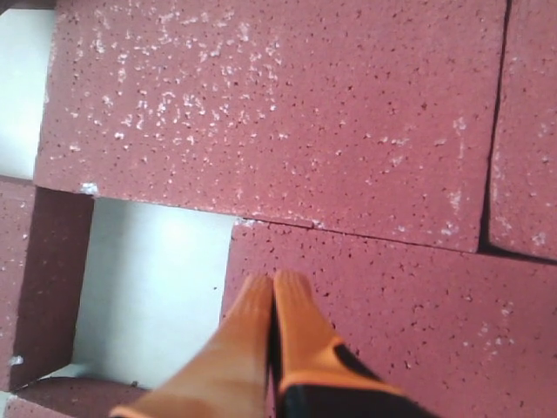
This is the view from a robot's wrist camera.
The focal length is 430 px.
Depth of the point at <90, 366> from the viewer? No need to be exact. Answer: Estimated at 28cm.
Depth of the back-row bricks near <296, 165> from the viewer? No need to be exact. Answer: Estimated at 20cm.
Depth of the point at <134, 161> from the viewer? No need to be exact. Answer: Estimated at 23cm.
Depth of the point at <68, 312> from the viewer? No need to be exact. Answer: Estimated at 27cm.
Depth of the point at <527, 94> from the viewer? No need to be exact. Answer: Estimated at 18cm.
